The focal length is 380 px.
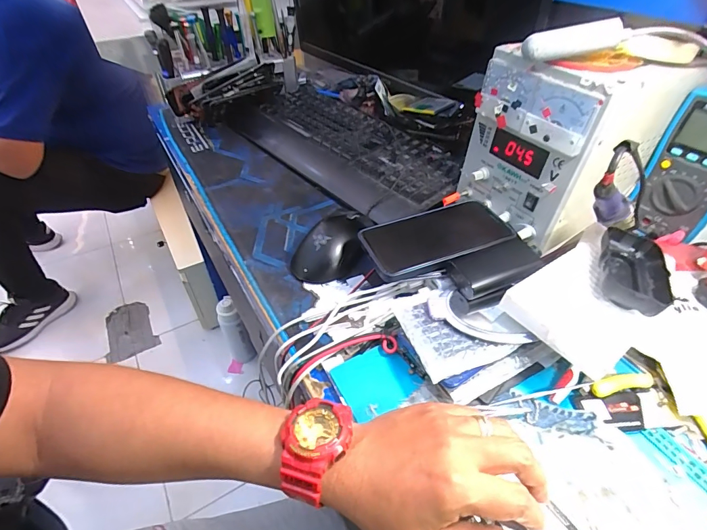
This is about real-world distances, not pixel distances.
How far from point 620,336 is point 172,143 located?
0.731 m

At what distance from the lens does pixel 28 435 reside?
275 mm

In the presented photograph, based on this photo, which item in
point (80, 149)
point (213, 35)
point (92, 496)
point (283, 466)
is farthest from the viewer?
point (80, 149)

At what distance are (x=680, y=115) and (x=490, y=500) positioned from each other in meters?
0.458

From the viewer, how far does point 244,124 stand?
2.424 ft

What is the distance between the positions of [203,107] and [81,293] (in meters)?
1.248

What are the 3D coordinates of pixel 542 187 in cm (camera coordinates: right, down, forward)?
(20.6, -8.5, 42.0)

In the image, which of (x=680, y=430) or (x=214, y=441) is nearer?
(x=214, y=441)

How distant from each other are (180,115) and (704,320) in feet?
2.753

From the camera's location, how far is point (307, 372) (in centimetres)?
36.5

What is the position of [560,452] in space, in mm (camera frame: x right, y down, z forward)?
(166, 150, 307)

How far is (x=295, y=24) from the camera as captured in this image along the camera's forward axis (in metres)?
0.788

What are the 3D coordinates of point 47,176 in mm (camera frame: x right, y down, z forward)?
(-959, -278, 1203)

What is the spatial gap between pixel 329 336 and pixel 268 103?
550 mm

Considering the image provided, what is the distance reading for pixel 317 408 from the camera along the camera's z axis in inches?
11.37

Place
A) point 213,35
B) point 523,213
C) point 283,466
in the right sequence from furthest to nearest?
point 213,35 > point 523,213 > point 283,466

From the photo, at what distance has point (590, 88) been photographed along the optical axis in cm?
35.1

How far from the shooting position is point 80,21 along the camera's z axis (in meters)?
0.979

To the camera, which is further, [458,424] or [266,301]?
[266,301]

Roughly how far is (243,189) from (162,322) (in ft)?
3.556

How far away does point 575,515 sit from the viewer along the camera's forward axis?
0.907ft

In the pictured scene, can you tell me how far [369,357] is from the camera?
0.370 metres
